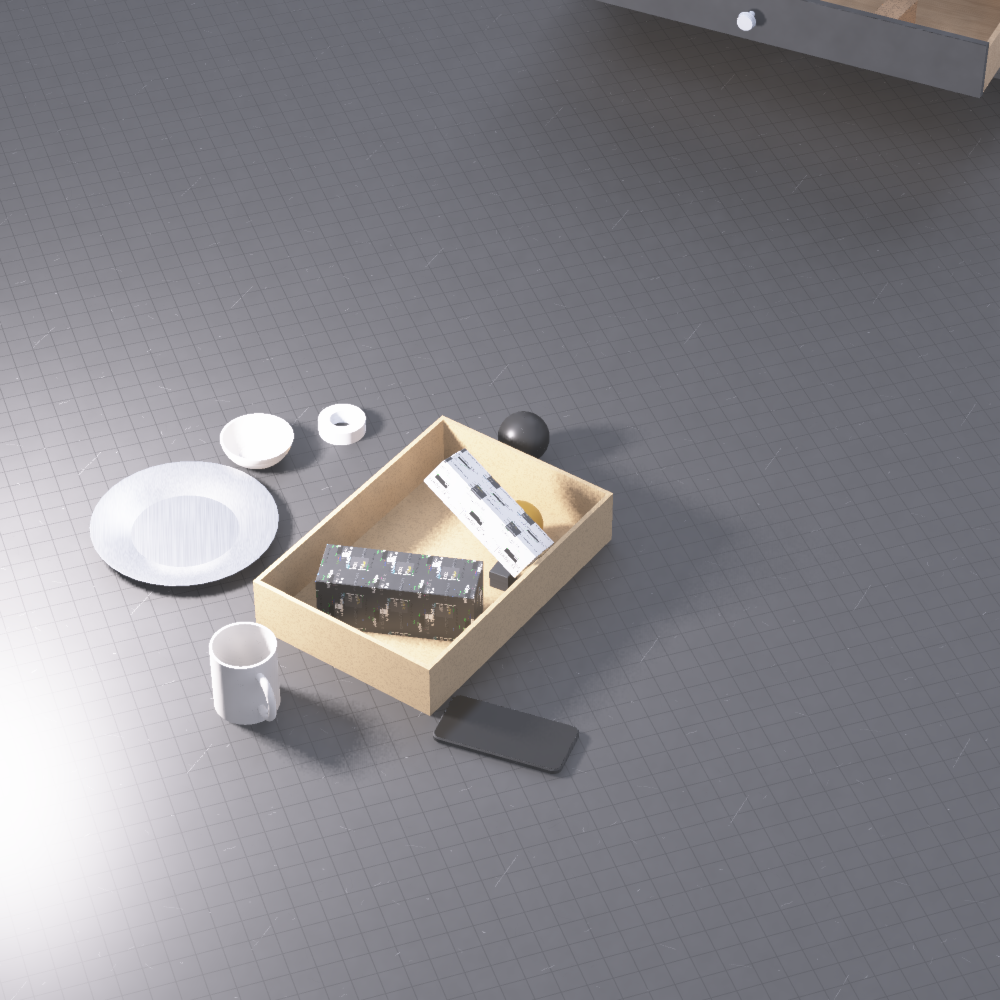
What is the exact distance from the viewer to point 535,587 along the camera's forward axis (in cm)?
356.1

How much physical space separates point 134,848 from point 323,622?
0.363 m

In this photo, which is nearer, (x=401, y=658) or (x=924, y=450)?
(x=401, y=658)

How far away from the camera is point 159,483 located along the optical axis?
147.79 inches

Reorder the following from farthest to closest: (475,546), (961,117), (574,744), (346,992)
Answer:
(961,117) > (475,546) > (574,744) > (346,992)

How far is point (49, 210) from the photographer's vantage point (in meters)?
4.221

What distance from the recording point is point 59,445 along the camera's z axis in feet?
12.561

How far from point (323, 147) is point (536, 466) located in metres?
0.858

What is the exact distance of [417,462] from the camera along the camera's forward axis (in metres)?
3.737

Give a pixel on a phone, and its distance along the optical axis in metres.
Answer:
(506,734), 3.424 metres

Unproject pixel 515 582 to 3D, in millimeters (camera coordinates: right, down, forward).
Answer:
(18, 98, 3521)

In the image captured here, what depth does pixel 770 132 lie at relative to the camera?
436.8 centimetres

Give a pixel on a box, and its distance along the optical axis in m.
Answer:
(489, 512), 3.545 m

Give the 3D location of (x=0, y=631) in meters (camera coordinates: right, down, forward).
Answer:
(-0.600, 0.158, 3.566)

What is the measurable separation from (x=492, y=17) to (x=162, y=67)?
0.520 m

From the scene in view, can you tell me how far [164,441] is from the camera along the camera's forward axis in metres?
3.834

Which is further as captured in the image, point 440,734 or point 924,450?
point 924,450

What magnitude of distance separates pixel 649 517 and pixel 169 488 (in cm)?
60.7

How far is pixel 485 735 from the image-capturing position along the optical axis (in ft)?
11.230
